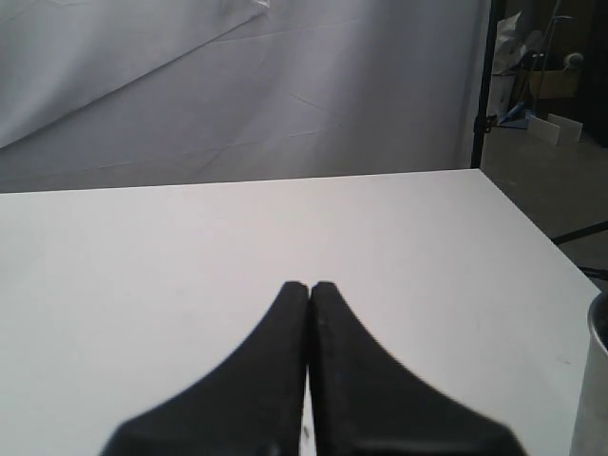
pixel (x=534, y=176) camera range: 2048mm.
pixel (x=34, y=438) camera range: 325mm.
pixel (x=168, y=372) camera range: 375mm.
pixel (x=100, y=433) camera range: 328mm.
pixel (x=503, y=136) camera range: 2507mm.
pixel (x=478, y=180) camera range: 684mm.
